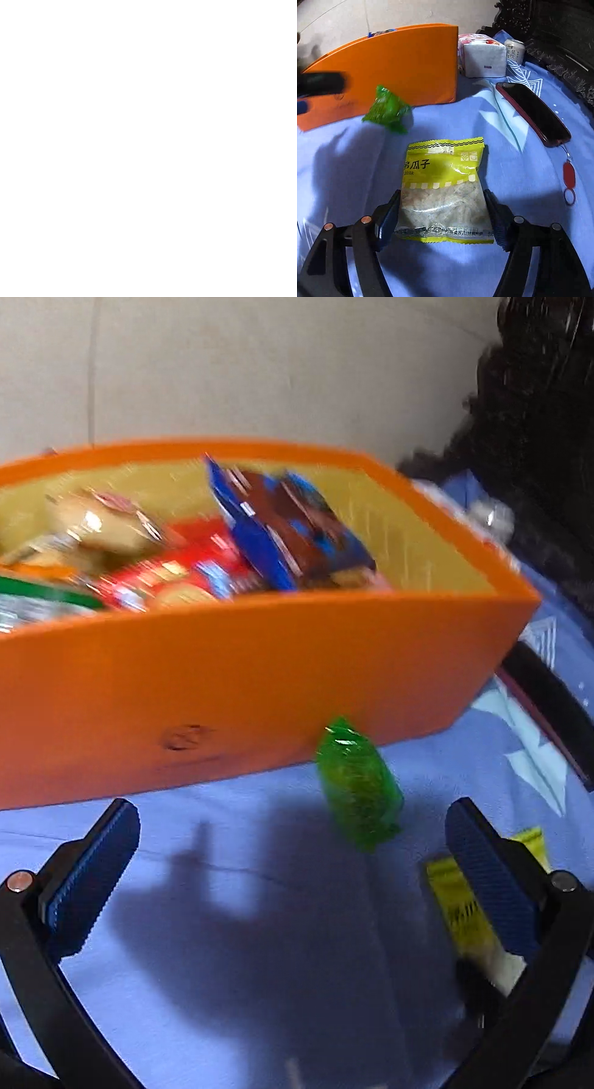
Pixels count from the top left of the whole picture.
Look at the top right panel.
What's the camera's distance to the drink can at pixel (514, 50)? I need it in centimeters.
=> 29.1 centimeters
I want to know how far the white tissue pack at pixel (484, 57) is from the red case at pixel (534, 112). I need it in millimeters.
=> 141 millimeters
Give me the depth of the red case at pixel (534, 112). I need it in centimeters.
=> 19.2 centimeters
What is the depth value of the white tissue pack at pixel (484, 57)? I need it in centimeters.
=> 22.6 centimeters
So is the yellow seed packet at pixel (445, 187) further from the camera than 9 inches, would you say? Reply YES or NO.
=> NO
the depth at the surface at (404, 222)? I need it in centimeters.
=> 8.9 centimeters
